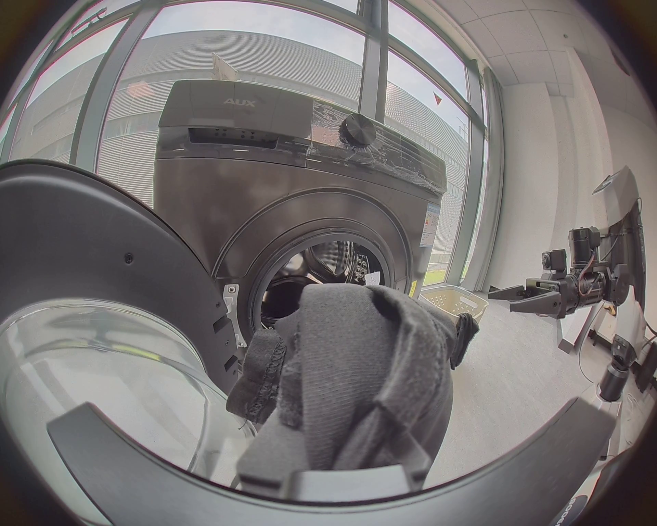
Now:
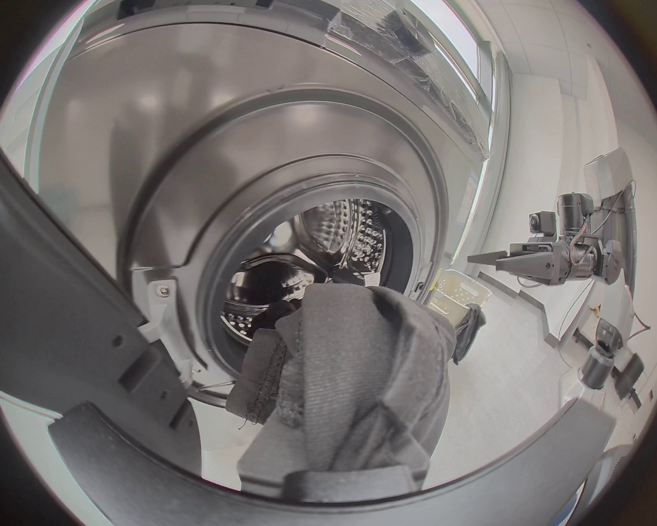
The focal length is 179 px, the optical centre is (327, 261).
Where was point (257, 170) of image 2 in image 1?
[279, 233]
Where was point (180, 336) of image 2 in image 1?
[236, 320]
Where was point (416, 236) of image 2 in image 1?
[384, 263]
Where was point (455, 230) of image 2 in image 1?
[423, 252]
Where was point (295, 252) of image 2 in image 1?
[306, 275]
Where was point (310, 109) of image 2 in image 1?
[300, 199]
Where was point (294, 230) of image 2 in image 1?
[305, 259]
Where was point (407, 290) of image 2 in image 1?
hidden
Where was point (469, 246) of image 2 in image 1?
[476, 263]
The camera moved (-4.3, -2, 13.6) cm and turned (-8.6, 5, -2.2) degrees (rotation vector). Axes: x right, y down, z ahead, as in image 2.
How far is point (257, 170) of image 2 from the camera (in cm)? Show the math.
Same point in image 1: (279, 233)
Lens distortion: too large to triangulate
Depth ≈ 11.4 cm
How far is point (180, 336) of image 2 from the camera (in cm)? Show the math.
Same point in image 1: (236, 320)
Lens distortion: too large to triangulate
Depth ≈ 13.1 cm
